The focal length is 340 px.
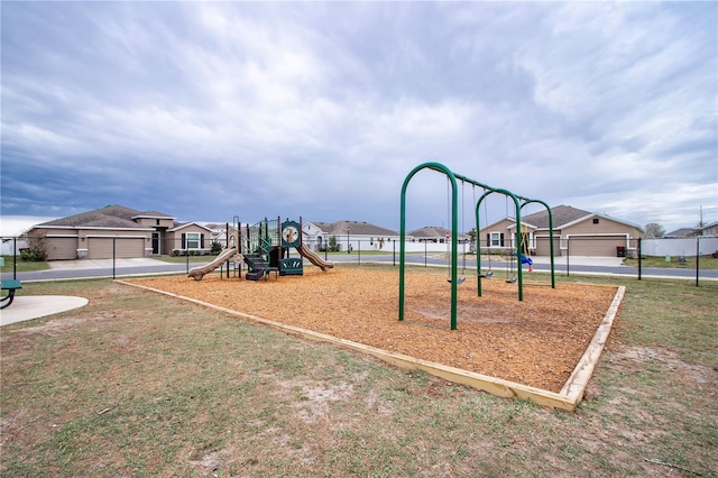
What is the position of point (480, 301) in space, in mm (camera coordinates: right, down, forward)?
(3133, 1603, 8625)

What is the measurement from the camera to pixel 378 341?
16.5 feet

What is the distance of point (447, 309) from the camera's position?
7613mm

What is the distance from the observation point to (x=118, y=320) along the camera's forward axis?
6680 mm

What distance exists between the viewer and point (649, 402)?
3.20m

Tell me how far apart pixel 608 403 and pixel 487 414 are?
123 centimetres

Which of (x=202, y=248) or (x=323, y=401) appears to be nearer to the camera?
(x=323, y=401)

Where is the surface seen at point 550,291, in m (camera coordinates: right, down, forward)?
(5.94, 1.62, 10.41)

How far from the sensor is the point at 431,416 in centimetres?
294

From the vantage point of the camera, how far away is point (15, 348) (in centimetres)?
496

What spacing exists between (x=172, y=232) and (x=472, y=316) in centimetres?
3734

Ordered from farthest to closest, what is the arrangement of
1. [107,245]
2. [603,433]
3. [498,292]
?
[107,245]
[498,292]
[603,433]

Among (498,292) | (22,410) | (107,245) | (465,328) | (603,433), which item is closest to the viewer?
(603,433)

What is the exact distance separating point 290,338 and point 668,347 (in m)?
5.60

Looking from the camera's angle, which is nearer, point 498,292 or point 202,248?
point 498,292

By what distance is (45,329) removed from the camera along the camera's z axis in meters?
5.98

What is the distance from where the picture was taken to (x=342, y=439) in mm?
2605

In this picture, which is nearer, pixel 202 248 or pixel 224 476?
pixel 224 476

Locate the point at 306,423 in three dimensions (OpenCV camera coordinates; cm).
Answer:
(-44, 156, 283)

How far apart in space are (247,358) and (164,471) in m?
2.16

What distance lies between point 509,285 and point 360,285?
523cm

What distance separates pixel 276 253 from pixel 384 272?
5.53 m

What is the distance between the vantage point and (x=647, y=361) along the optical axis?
4.27 metres
